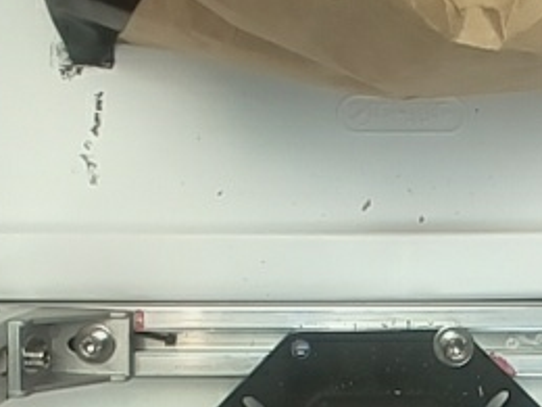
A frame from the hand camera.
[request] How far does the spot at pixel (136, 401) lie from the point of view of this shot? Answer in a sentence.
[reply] Relative to the camera, the spot at pixel (136, 401) sits at a depth of 277 mm.
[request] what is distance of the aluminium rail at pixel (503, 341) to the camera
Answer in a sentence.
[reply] The distance from the camera to the aluminium rail at pixel (503, 341) is 258 mm.
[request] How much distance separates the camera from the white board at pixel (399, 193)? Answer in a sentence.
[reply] The range from the camera to the white board at pixel (399, 193) is 261 mm.
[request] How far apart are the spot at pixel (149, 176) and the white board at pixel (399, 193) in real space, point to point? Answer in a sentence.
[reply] A straight line from the spot at pixel (149, 176) to the white board at pixel (399, 193) would be 95 mm long.
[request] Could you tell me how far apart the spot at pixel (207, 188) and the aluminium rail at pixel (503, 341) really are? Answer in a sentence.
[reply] From the spot at pixel (207, 188) to the aluminium rail at pixel (503, 341) it is 128 mm.
